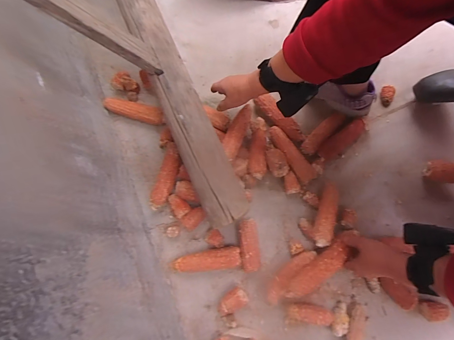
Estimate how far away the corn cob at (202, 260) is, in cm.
54.9
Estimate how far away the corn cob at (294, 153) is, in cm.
60.4
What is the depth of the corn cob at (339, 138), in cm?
60.7
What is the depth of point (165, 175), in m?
0.58
